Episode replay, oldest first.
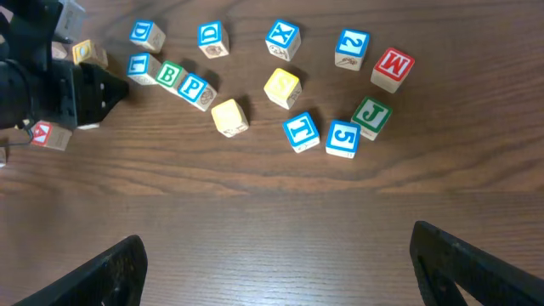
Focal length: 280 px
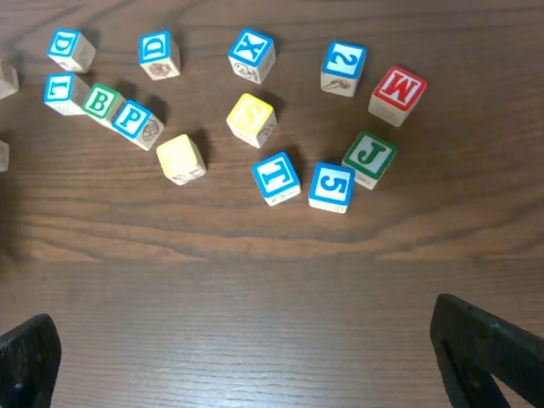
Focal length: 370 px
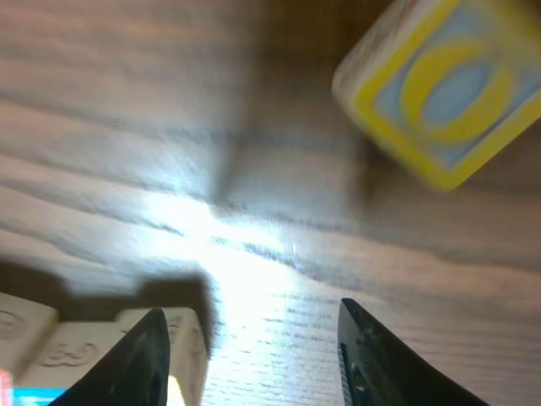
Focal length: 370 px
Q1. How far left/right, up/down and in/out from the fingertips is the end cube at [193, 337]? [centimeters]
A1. Left by 1.8 centimeters, then down by 2.7 centimeters, then forward by 2.7 centimeters.

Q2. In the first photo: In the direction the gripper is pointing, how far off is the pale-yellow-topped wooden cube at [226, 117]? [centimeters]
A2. 22.7 centimeters.

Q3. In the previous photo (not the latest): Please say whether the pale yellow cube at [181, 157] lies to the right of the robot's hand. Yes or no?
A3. No.

